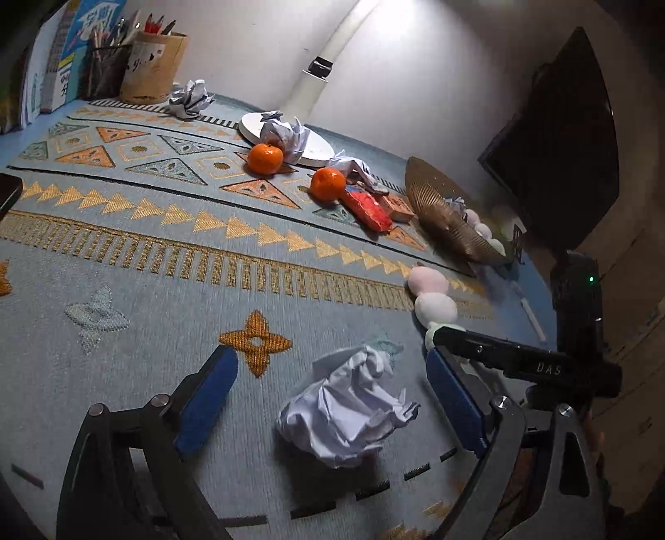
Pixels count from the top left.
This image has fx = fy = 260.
From the viewpoint of this photo, point x=152, y=110 is 0.246 m away.
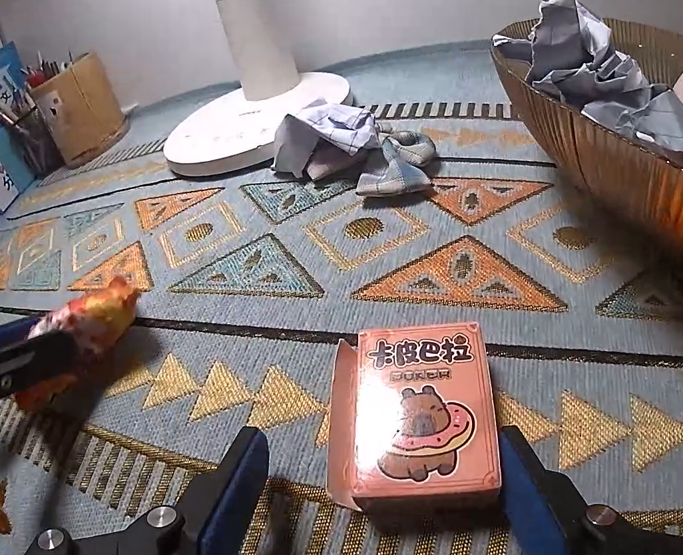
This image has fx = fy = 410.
From the viewpoint of this photo, point x=610, y=530 is 0.057 m away.
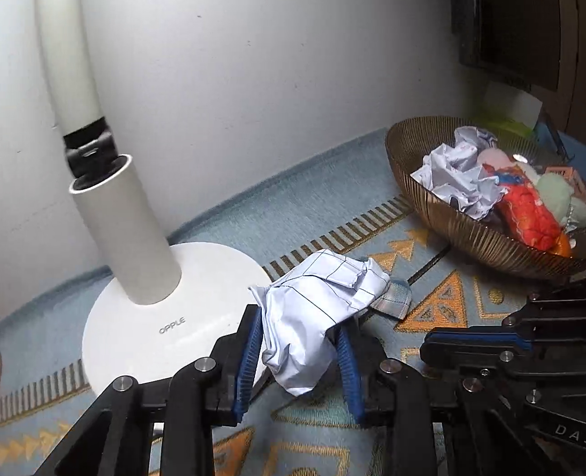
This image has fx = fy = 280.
From the viewpoint of this photo, point x=430, y=277 is 0.208 m away.
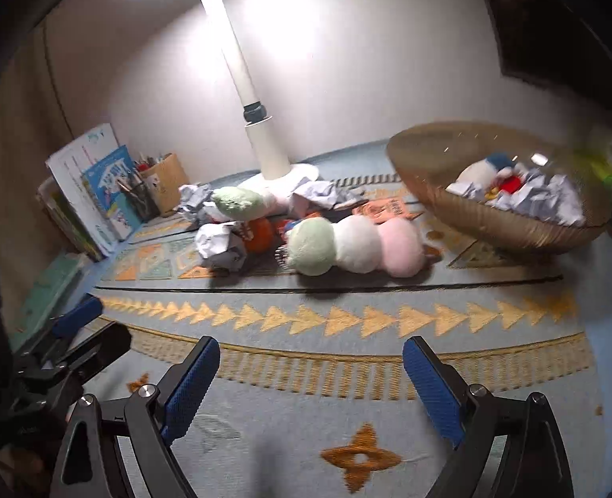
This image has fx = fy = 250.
From the viewpoint of this photo, point x=472, y=196 is 0.181 m away.
